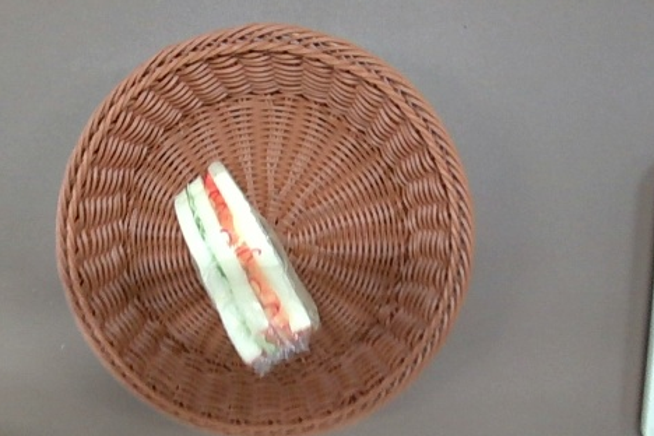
the round reddish-brown basket at [129, 136] measured width: 0.287m
Euclidean distance the round reddish-brown basket at [129, 136] to the sandwich at [242, 271]: 0.134m
